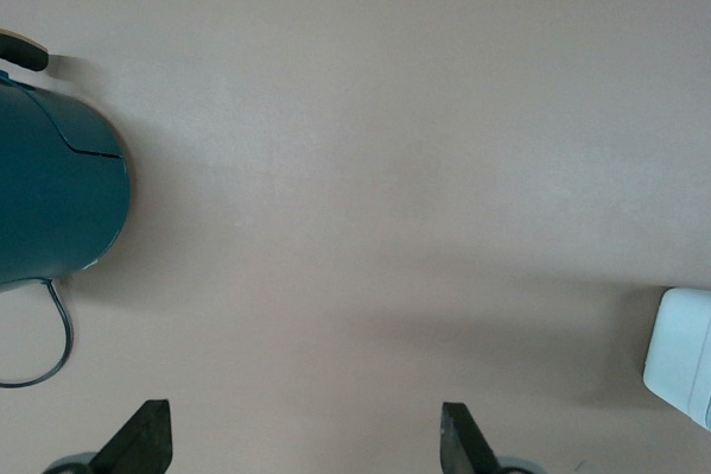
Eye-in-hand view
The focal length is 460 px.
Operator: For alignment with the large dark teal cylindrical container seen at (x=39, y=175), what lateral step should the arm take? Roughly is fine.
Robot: left 26 cm
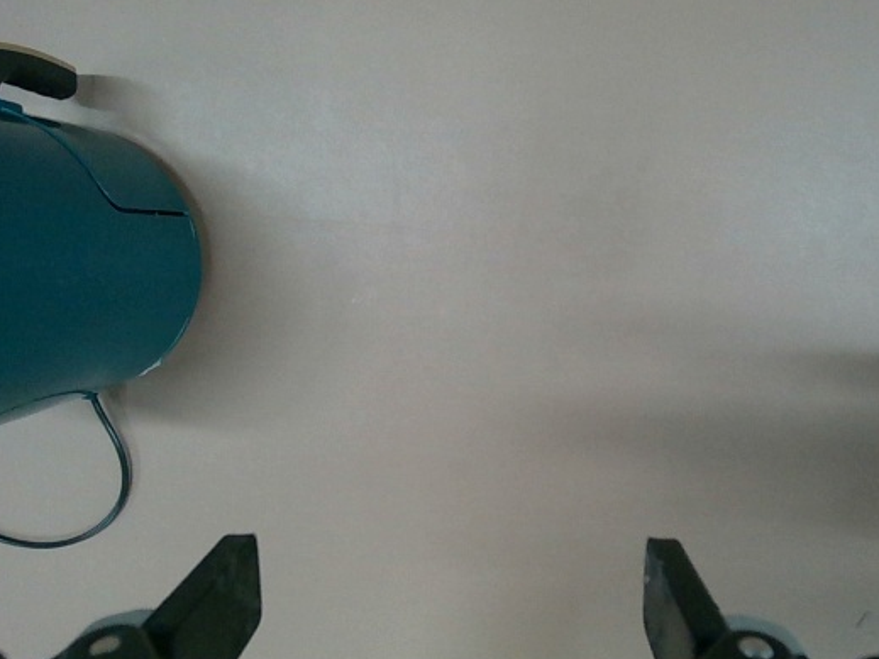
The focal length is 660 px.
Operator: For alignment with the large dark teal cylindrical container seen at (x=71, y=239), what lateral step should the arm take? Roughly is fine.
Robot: left 26 cm
